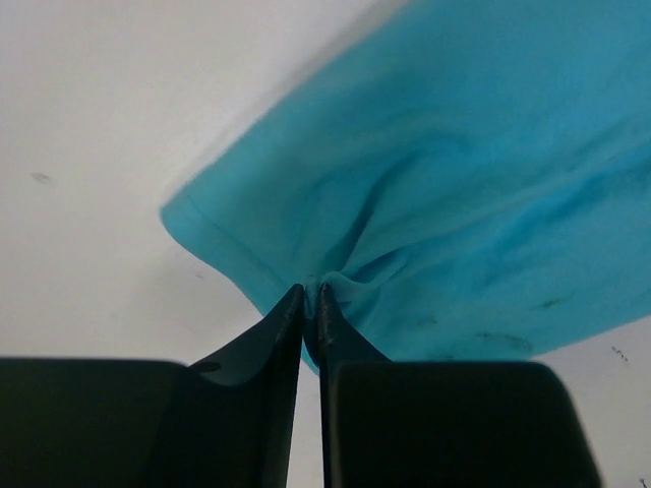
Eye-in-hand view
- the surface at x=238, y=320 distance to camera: 7.7 in
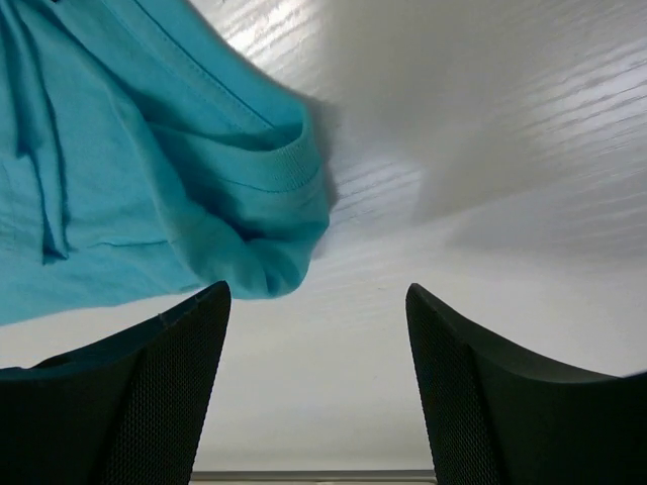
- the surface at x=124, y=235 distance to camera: 7.4 in
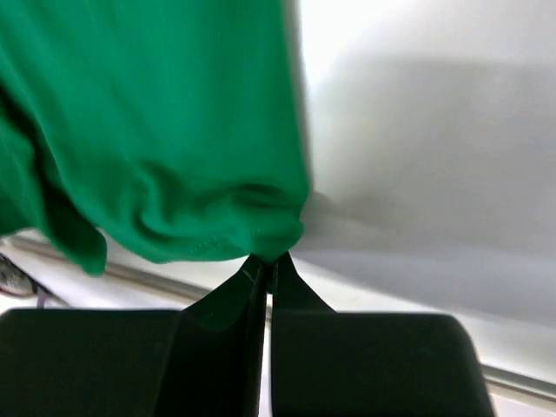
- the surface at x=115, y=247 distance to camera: 8.4 in
